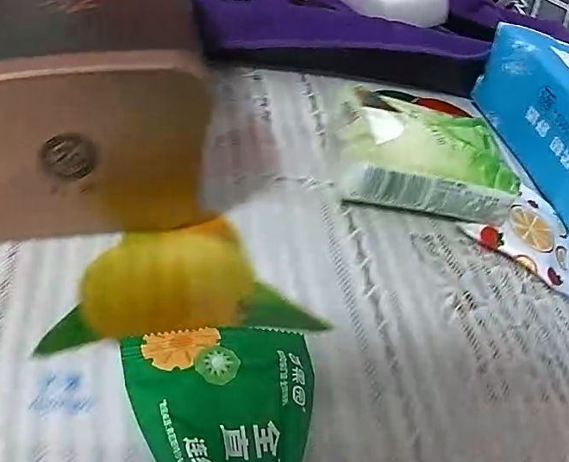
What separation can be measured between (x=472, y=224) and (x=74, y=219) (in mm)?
156

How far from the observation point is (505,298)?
0.635 feet

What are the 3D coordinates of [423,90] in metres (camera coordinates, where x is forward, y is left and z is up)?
(0.300, -0.081, 0.086)

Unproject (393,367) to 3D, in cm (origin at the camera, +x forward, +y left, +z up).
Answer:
(15.7, -3.4, -4.1)

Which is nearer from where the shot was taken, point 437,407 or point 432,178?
point 437,407

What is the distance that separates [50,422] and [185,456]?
42 mm

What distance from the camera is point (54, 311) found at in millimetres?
146

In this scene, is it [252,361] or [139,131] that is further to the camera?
[139,131]

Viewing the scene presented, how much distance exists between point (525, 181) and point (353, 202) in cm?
11.3

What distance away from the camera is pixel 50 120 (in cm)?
13.6

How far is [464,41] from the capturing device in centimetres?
27.8

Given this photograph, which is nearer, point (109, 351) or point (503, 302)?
point (109, 351)

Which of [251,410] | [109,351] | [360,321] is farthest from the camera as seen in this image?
[360,321]

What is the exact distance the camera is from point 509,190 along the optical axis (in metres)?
0.204

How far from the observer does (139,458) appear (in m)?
0.119

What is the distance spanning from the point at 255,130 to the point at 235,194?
1.75 inches

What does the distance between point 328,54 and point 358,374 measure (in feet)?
0.576

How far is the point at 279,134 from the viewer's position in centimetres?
23.1

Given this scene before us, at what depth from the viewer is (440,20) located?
339 mm

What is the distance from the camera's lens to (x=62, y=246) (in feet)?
0.539

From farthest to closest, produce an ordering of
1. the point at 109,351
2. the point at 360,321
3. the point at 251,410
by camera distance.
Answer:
the point at 360,321, the point at 109,351, the point at 251,410

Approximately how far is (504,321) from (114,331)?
5.39 inches

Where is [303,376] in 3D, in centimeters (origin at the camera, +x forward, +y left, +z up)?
(12.6, -0.5, -3.5)
